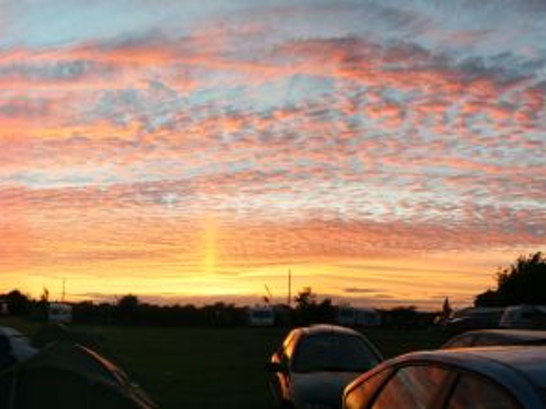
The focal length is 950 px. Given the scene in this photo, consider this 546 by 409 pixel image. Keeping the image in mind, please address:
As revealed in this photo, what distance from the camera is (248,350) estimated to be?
37075 mm

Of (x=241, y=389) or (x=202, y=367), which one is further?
(x=202, y=367)

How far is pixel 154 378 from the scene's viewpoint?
2298 cm

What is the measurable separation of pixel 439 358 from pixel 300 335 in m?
8.51

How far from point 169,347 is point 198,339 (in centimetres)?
887

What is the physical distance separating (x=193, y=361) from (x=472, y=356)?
2499 cm

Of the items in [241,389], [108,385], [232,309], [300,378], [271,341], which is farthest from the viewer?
[232,309]

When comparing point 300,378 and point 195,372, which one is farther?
point 195,372

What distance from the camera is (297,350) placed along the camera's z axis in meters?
13.4

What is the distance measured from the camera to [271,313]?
2839 inches

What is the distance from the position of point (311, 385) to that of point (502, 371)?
7.76 m

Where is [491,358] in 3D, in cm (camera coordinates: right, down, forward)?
(109, 78, 503)

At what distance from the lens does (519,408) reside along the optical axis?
14.3 ft

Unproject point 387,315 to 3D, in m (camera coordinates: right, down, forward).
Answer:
(9.01, 8.88, 78.14)

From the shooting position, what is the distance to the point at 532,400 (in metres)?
4.35

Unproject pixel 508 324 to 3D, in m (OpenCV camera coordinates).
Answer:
(9.95, 5.17, 42.63)

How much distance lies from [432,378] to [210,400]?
42.6 feet

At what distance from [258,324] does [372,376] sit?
220 ft

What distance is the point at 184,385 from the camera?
21.0m

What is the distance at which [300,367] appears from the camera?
13053 mm

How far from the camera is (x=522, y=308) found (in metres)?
42.6

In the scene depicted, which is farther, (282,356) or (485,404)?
(282,356)

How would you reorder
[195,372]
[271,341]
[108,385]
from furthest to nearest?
[271,341] → [195,372] → [108,385]
